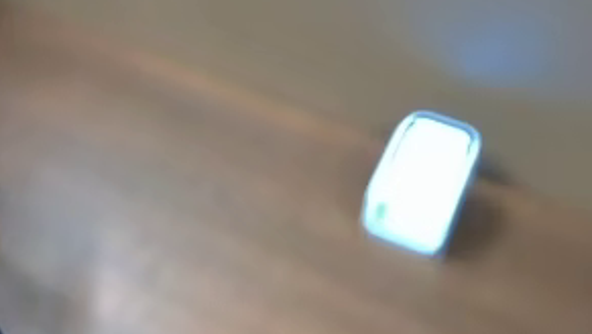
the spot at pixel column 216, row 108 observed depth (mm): 883
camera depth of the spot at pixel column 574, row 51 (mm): 648
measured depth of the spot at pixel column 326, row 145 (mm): 829
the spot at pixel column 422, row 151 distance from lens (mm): 705
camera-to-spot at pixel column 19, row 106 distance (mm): 873
